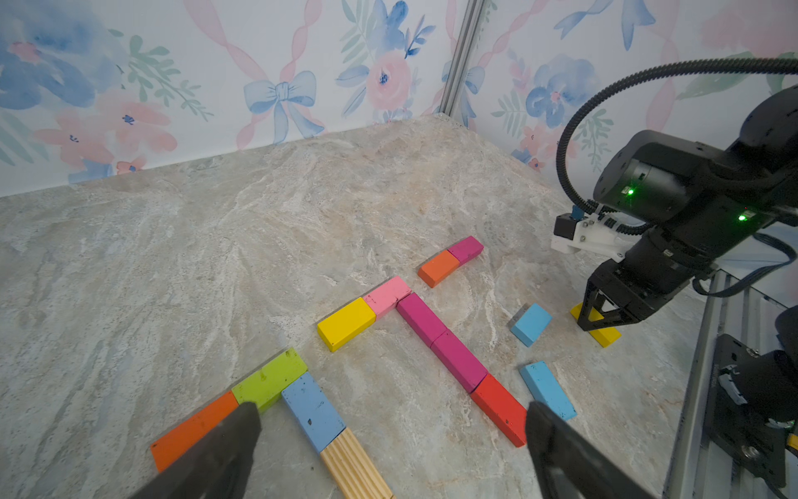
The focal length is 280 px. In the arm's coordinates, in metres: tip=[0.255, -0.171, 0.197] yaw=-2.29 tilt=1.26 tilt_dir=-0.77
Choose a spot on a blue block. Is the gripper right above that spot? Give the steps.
Blue block: at (317, 416)
Going straight down, the gripper lands at: (356, 490)
Error right in the picture ≈ -0.039 m
Error up in the picture ≈ 0.047 m
Picture right, in the arm's axes = (cos(yaw), sin(yaw)) = (cos(-2.29), sin(-2.29)) = (-0.659, -0.752)
Picture up, in the arm's axes = (-sin(yaw), cos(yaw)) = (0.752, -0.659)
Move = error right × picture right + error up × picture up = -0.039 × (-0.659, -0.752) + 0.047 × (0.752, -0.659) = (0.061, -0.002) m
Target = tip + move = (0.255, -0.171) + (0.061, -0.002) = (0.316, -0.173) m
Distance to move = √(0.061² + (-0.002)²) = 0.061 m
Lined up (within 0.02 m)? 0.061 ≥ 0.02, so no
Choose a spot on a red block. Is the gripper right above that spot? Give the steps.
Red block: at (497, 402)
Going straight down, the gripper lands at: (356, 490)
Error right in the picture ≈ 0.136 m
Error up in the picture ≈ 0.068 m
Picture right, in the arm's axes = (cos(yaw), sin(yaw)) = (cos(-2.29), sin(-2.29)) = (-0.659, -0.752)
Picture up, in the arm's axes = (-sin(yaw), cos(yaw)) = (0.752, -0.659)
Move = error right × picture right + error up × picture up = 0.136 × (-0.659, -0.752) + 0.068 × (0.752, -0.659) = (-0.038, -0.147) m
Target = tip + move = (0.255, -0.171) + (-0.038, -0.147) = (0.217, -0.318) m
Distance to move = √((-0.038)² + (-0.147)²) = 0.152 m
Lined up (within 0.02 m)? 0.152 ≥ 0.02, so no
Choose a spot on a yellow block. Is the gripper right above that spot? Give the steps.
Yellow block: at (345, 324)
Going straight down, the gripper lands at: (356, 490)
Error right in the picture ≈ -0.026 m
Error up in the picture ≈ 0.134 m
Picture right, in the arm's axes = (cos(yaw), sin(yaw)) = (cos(-2.29), sin(-2.29)) = (-0.659, -0.752)
Picture up, in the arm's axes = (-sin(yaw), cos(yaw)) = (0.752, -0.659)
Move = error right × picture right + error up × picture up = -0.026 × (-0.659, -0.752) + 0.134 × (0.752, -0.659) = (0.118, -0.069) m
Target = tip + move = (0.255, -0.171) + (0.118, -0.069) = (0.373, -0.240) m
Distance to move = √(0.118² + (-0.069)²) = 0.137 m
Lined up (within 0.02 m)? 0.137 ≥ 0.02, so no
